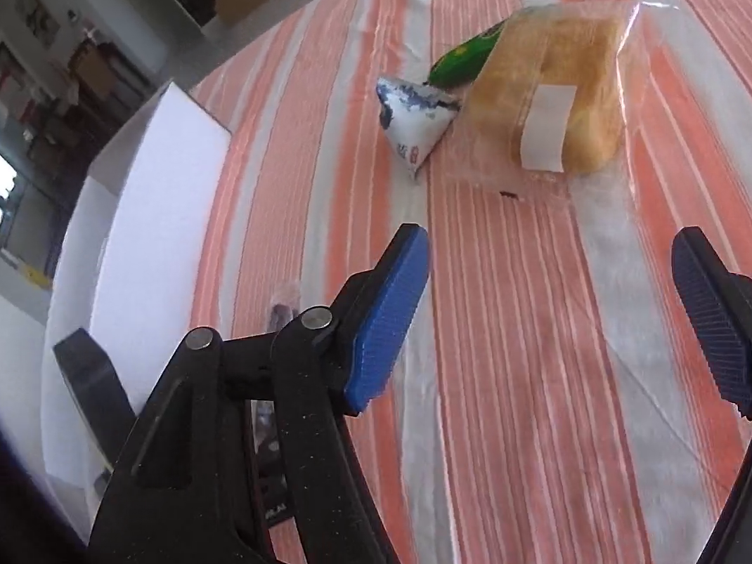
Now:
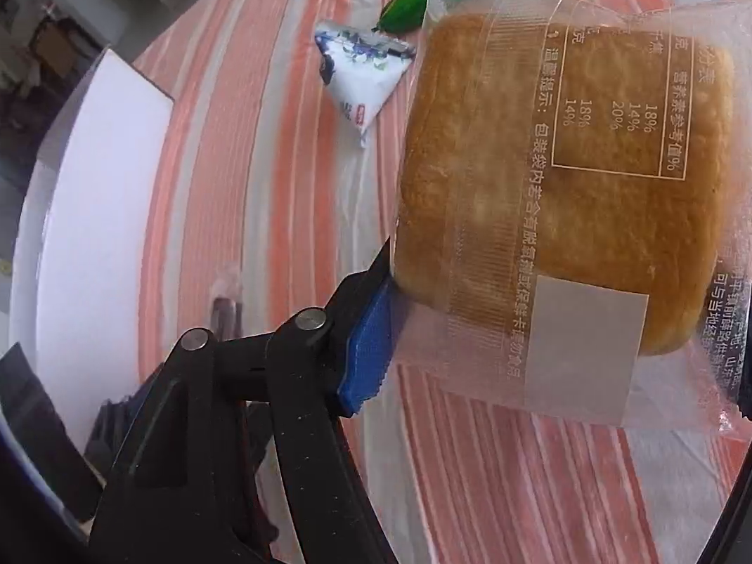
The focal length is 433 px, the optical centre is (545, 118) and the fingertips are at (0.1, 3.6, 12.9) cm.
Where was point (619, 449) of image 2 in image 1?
[616, 430]
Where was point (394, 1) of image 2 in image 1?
[443, 59]
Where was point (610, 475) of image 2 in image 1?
[608, 453]
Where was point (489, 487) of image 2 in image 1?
[506, 460]
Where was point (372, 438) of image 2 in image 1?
[410, 421]
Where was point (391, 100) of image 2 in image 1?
[440, 144]
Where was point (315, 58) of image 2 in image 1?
[372, 105]
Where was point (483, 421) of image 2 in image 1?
[505, 399]
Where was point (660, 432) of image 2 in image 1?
[651, 415]
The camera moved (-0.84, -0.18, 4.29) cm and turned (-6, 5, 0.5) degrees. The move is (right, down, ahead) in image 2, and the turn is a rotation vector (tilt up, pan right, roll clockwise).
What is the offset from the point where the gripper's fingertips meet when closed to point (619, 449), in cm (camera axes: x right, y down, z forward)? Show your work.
Match in image 1: (616, 430)
Lens distortion: too large to triangulate
Depth by eye ≈ 11.6 cm
Right of the camera ≈ 2.5 cm
Down from the camera ≈ 11.5 cm
Offset = (right, down, depth) − fingertips = (2.5, 11.5, 11.6) − (0.1, 3.6, 12.9) = (2.4, 7.9, -1.3) cm
Between the fingers? no
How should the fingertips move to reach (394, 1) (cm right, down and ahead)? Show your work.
Match in image 1: (443, 59)
Lens distortion: too large to triangulate
Depth by eye ≈ 24.2 cm
Right of the camera ≈ -9.1 cm
Down from the camera ≈ -7.0 cm
Offset = (right, down, depth) − fingertips = (-9.1, -7.0, 24.2) − (0.1, 3.6, 12.9) = (-9.2, -10.6, 11.3) cm
Between the fingers? no
